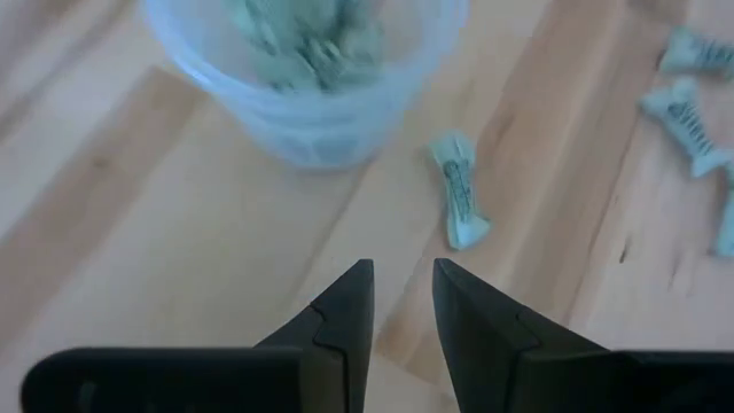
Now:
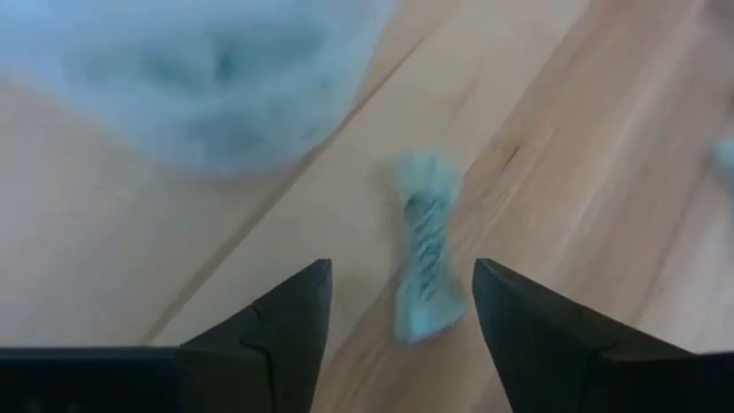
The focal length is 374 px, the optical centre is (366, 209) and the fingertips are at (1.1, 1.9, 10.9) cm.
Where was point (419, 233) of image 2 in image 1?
[454, 184]
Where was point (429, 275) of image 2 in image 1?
[465, 208]
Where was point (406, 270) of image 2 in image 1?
[449, 208]
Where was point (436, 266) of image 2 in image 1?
[468, 202]
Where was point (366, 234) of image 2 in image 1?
[418, 196]
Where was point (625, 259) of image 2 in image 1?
[590, 182]
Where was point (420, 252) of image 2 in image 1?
[457, 195]
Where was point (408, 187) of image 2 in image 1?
[442, 158]
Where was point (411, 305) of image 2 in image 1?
[457, 227]
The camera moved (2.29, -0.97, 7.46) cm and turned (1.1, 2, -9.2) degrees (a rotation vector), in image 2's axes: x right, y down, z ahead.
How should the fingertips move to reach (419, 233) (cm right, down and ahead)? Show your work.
Same point in image 1: (454, 184)
Lens distortion: small
Corrected for the turn = (454, 184) rotated by (-1.1, -2, 9.2) degrees = (443, 205)
Shift in y = 205 - 233 = -28 px
Pixels from centre = 205 - 209 = -4 px
Depth = (focal length · move down - pixels from centre · move ahead) / shift = (374 · (-0.97) - (-4) · 7.46) / (-28) = (-362.78 - (-29.84)) / (-28) = -332.94 / (-28) = 11.9 cm
Right of the camera = (x - centre x) · depth / focal length = (419 - 366) · 11.9 / 374 = 1.7 cm
Down from the camera = (y - centre y) · depth / focal length = (233 - 209) · 11.9 / 374 = 0.8 cm
From the fingertips = (right, down, depth) - fingertips = (1.7, 0.8, 11.9) - (1.1, 1.9, 10.9) = (0.6, -1.1, 1.0) cm
If I closed now, would that point be between the fingertips? maybe
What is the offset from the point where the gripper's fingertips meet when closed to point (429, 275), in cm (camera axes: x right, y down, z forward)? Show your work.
Same point in image 1: (465, 208)
Lens distortion: small
Corrected for the turn = (465, 208) rotated by (-1.1, -2, 9.2) degrees = (450, 230)
Shift in y = 230 - 275 = -45 px
Pixels from centre = 230 - 209 = 21 px
Depth = (focal length · move down - pixels from centre · move ahead) / shift = (374 · (-0.97) - 21 · 7.46) / (-45) = (-362.78 - 156.66) / (-45) = -519.44 / (-45) = 11.5 cm
Right of the camera = (x - centre x) · depth / focal length = (429 - 366) · 11.5 / 374 = 1.9 cm
Down from the camera = (y - centre y) · depth / focal length = (275 - 209) · 11.5 / 374 = 2.0 cm
From the fingertips = (right, down, depth) - fingertips = (1.9, 2.0, 11.5) - (1.1, 1.9, 10.9) = (0.8, 0.1, 0.6) cm
If I closed now, would that point be between the fingertips? maybe
